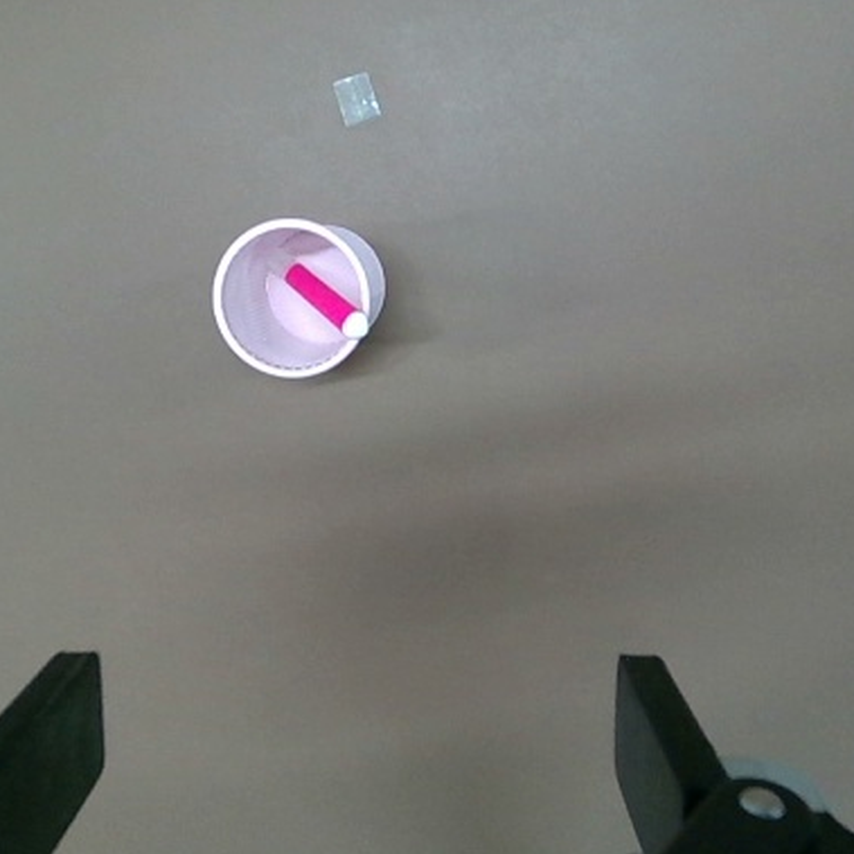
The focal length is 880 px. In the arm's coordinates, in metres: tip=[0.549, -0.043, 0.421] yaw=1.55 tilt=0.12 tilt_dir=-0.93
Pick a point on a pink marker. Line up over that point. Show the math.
Pink marker: at (307, 285)
Spot straight below the gripper: (461, 336)
Gap right in the picture ≈ -0.091 m
Gap up in the picture ≈ 0.040 m
Picture right, in the arm's axes = (cos(yaw), sin(yaw)) = (cos(1.55), sin(1.55)) = (0.021, 1.000)
Picture up, in the arm's axes = (-sin(yaw), cos(yaw)) = (-1.000, 0.021)
Move = gap right × picture right + gap up × picture up = -0.091 × (0.021, 1.000) + 0.040 × (-1.000, 0.021) = (-0.042, -0.090) m
Target = tip + move = (0.549, -0.043) + (-0.042, -0.090) = (0.507, -0.133) m
Length of the move = √((-0.042)² + (-0.090)²) = 0.099 m
Lined up to begin with (within 0.02 m)? 0.099 ≥ 0.02, so no
